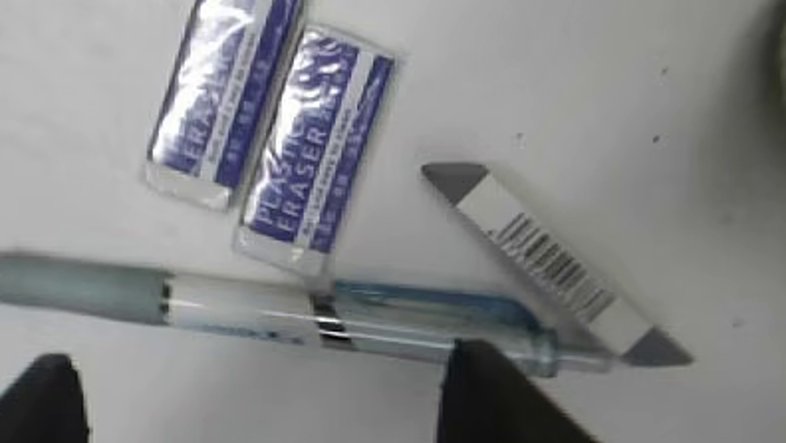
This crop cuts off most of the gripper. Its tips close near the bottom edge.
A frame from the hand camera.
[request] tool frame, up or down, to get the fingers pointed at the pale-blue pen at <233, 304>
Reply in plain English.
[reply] In the gripper frame, the vertical direction toward the pale-blue pen at <233, 304> is down.
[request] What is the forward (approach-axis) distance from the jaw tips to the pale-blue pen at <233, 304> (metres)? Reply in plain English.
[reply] Only counting the approach direction, the pale-blue pen at <233, 304> is forward of the fingertip plane by 0.081 m.
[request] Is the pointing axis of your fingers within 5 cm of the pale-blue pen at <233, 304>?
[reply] yes
